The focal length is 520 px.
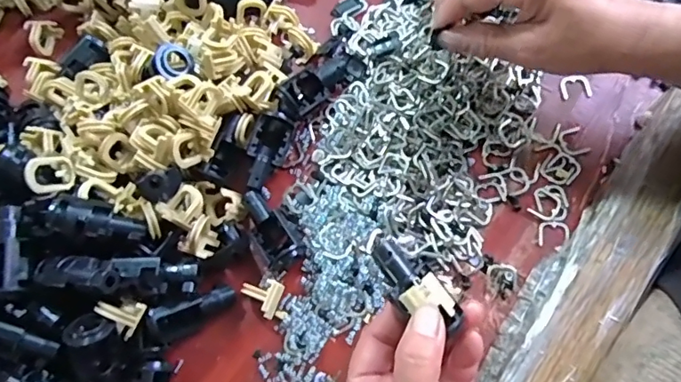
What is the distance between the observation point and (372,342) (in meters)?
0.26

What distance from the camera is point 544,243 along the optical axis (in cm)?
33.0

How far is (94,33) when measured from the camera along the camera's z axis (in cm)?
39.6

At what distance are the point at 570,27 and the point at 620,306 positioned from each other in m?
0.16

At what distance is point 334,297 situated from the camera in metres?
0.32

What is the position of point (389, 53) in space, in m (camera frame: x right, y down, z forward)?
(0.035, -0.097, 0.368)

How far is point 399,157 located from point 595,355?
0.16 meters

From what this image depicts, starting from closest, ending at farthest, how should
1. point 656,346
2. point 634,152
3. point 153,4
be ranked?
point 656,346, point 634,152, point 153,4

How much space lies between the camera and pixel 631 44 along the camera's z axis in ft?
0.89

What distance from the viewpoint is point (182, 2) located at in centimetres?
37.9

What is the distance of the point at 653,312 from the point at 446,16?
0.20m

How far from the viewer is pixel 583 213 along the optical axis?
1.077 ft

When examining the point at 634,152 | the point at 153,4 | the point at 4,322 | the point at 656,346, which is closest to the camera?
the point at 656,346

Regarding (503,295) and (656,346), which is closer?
(656,346)

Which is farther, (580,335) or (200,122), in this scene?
(200,122)

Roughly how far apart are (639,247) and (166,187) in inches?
11.08

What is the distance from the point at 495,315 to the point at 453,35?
0.558 feet

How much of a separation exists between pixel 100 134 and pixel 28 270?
94 millimetres

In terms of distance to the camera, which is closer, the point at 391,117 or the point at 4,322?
the point at 4,322

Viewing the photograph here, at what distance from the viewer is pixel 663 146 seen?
32.5cm

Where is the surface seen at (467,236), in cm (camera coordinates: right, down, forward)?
(8.1, 2.9, 33.4)

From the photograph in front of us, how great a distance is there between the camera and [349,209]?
33.9 cm

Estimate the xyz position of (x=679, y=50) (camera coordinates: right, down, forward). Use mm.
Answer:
(174, -72, 268)
